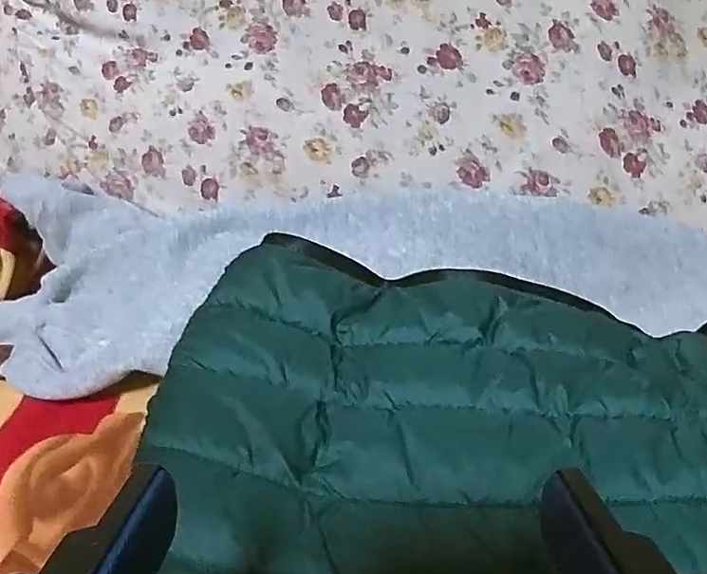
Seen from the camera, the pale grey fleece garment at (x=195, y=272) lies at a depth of 17.2 in.
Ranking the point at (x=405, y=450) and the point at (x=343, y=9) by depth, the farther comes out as the point at (x=343, y=9).
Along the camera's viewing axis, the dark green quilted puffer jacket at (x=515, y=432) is 8.0 in out.
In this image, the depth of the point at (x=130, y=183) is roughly 21.3 in.
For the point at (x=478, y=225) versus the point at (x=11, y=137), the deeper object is the point at (x=11, y=137).
